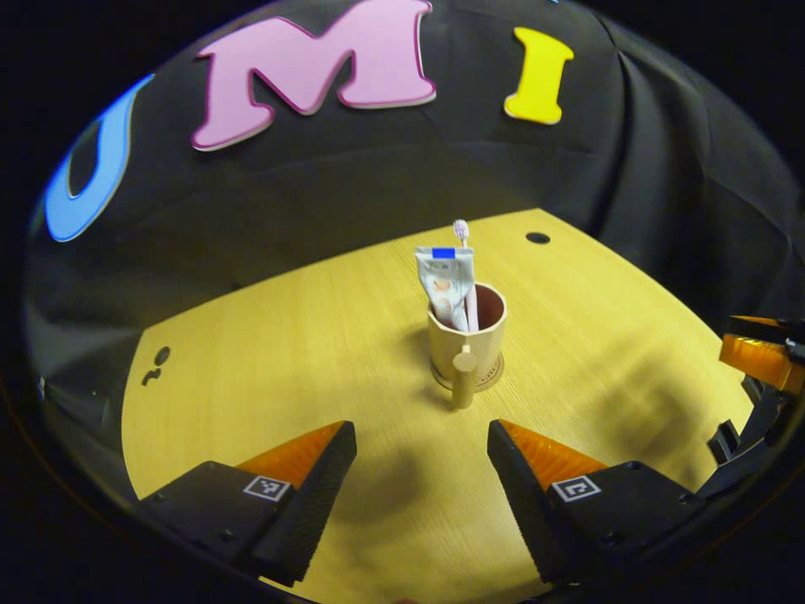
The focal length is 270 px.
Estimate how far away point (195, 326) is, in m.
0.41
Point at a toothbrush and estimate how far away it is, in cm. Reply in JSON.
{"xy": [470, 320], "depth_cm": 23.6}
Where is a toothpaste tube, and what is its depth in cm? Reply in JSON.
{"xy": [444, 262], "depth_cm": 20.4}
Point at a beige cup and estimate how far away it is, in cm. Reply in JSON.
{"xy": [463, 367], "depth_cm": 20.8}
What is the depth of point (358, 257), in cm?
51.7
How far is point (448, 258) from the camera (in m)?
0.20
